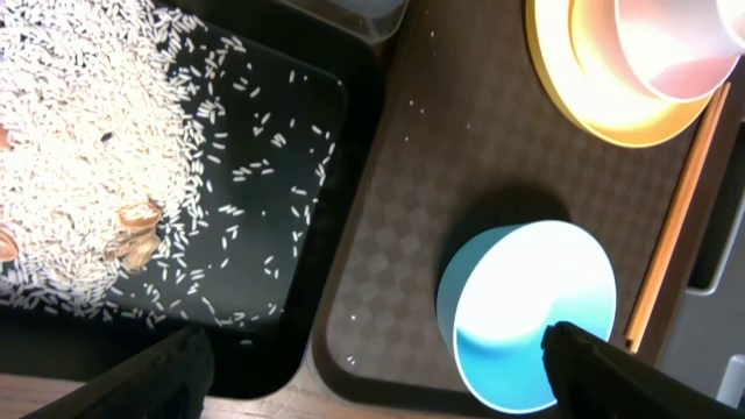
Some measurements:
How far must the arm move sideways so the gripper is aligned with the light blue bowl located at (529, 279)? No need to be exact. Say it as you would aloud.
Right: eleven centimetres

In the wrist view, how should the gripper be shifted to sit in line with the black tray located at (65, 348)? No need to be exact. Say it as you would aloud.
Left: fifteen centimetres / down: seven centimetres

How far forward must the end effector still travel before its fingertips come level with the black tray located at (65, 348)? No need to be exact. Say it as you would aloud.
Six centimetres

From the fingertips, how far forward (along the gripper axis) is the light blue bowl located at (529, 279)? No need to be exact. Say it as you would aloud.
Fifteen centimetres

